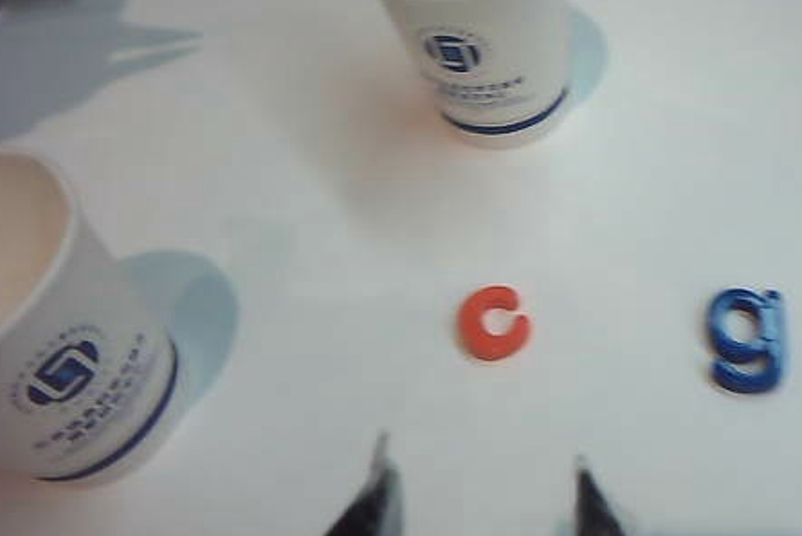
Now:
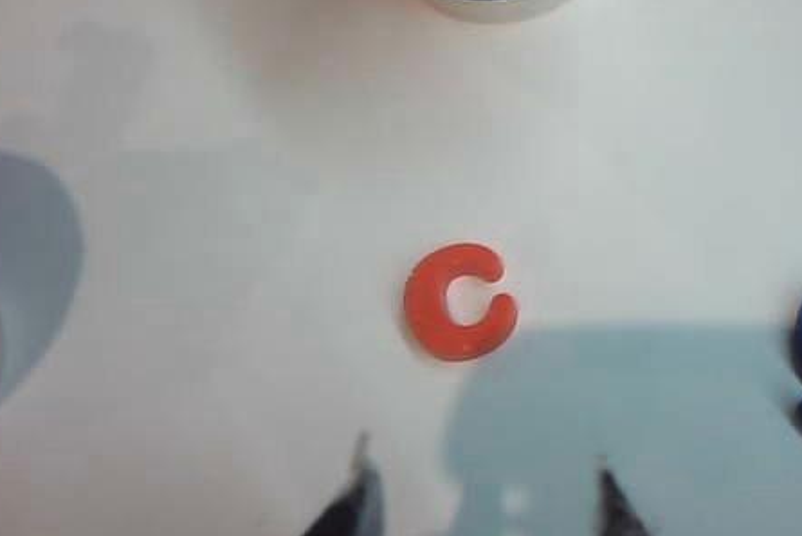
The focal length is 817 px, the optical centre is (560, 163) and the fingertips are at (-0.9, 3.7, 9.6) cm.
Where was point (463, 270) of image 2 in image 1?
[494, 304]
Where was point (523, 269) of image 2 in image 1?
[533, 300]
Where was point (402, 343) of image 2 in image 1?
[456, 353]
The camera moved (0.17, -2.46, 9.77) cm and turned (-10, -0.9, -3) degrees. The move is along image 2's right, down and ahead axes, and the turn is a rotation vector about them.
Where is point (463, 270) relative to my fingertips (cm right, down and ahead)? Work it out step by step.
In image 1: (494, 304)
Lens distortion: small
With the camera's turn undone = (494, 304) rotated by (10, 0.9, 3) degrees = (504, 157)
Shift in y = 157 - 270 = -113 px
Pixels from centre = 157 - 163 = -6 px
Depth = (focal length × move down - pixels from centre × move ahead) / shift = (817 × (-2.46) - (-6) × 9.77) / (-113) = (-2009.82 - (-58.62)) / (-113) = -1951.2 / (-113) = 17.3 cm
Right of the camera = (x - centre x) × depth / focal length = (463 - 560) × 17.3 / 817 = -2.1 cm
Down from the camera = (y - centre y) × depth / focal length = (270 - 163) × 17.3 / 817 = 2.3 cm
Offset = (right, down, depth) - fingertips = (-2.1, 2.3, 17.3) - (-0.9, 3.7, 9.6) = (-1.2, -1.4, 7.7) cm
Would the fingertips close on that exact spot? no
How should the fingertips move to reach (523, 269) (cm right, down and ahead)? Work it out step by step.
In image 1: (533, 300)
Lens distortion: small
With the camera's turn undone = (533, 300) rotated by (10, 0.9, 3) degrees = (543, 155)
Shift in y = 155 - 269 = -114 px
Pixels from centre = 155 - 163 = -8 px
Depth = (focal length × move down - pixels from centre × move ahead) / shift = (817 × (-2.46) - (-8) × 9.77) / (-114) = (-2009.82 - (-78.16)) / (-114) = -1931.66 / (-114) = 16.9 cm
Right of the camera = (x - centre x) × depth / focal length = (523 - 560) × 16.9 / 817 = -0.8 cm
Down from the camera = (y - centre y) × depth / focal length = (269 - 163) × 16.9 / 817 = 2.2 cm
Offset = (right, down, depth) - fingertips = (-0.8, 2.2, 16.9) - (-0.9, 3.7, 9.6) = (0.1, -1.5, 7.3) cm
Would the fingertips close on that exact spot? no
